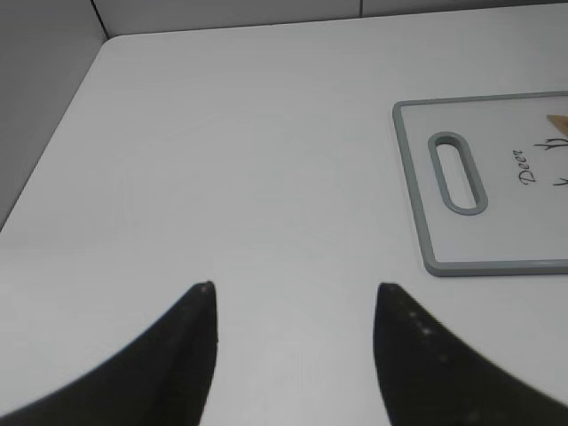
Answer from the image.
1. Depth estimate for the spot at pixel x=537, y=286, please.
About 36.1 cm from the camera.
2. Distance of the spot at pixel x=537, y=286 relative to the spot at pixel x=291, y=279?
Looks like 20.3 cm.
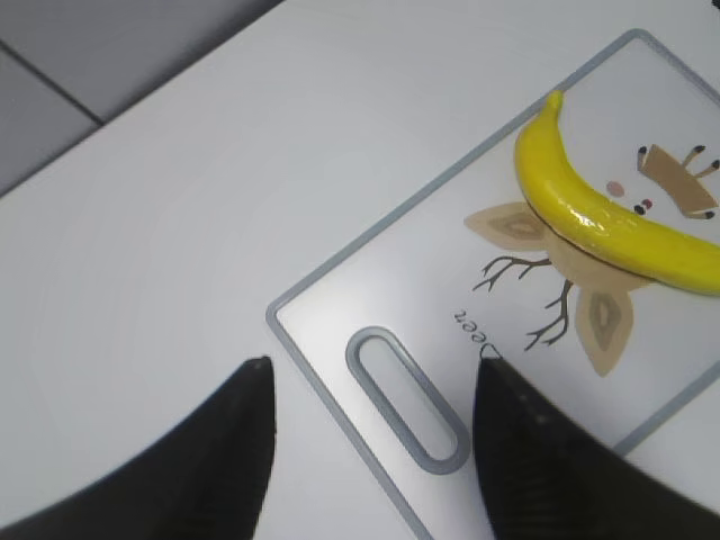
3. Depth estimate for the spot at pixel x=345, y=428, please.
About 38.3 cm from the camera.
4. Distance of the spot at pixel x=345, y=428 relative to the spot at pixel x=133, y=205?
Looks like 23.8 cm.
